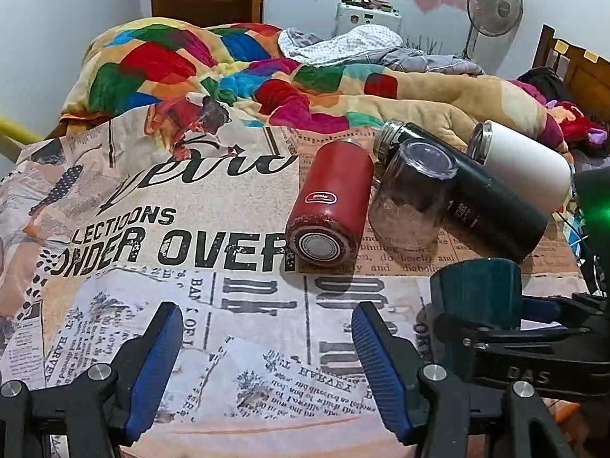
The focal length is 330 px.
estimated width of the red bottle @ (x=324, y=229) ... 2 inches
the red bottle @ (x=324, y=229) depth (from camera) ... 9 inches
